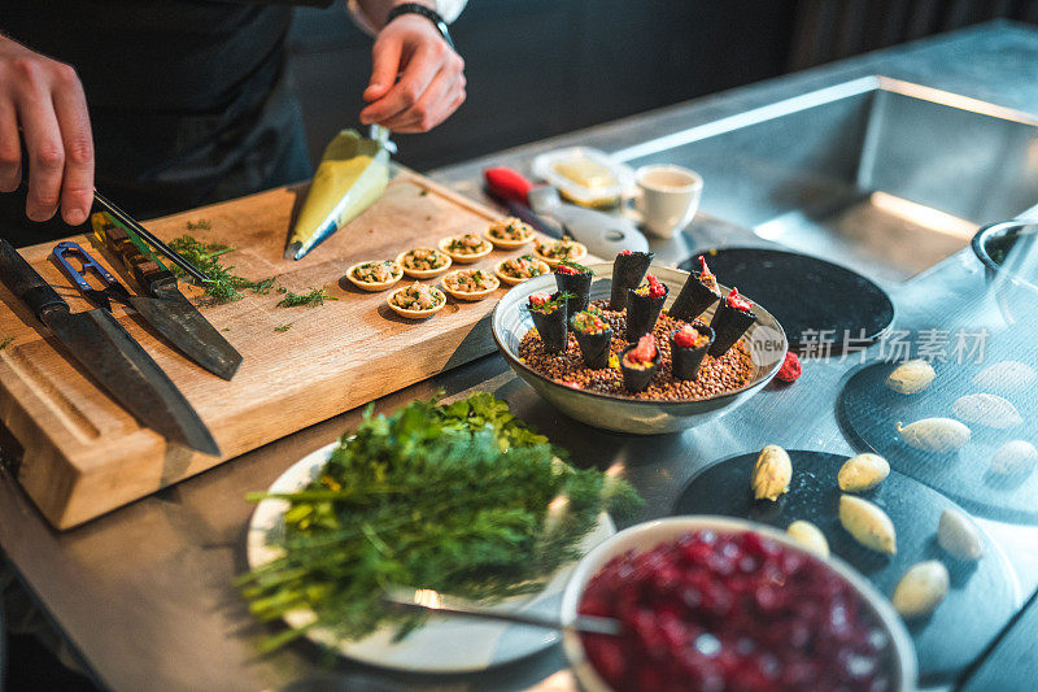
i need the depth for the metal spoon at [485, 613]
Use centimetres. 63.9 centimetres
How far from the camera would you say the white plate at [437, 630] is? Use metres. 0.696 metres
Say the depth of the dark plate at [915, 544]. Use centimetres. 77.7 centimetres
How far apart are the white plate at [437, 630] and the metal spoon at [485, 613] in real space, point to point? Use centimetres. 7.0 centimetres
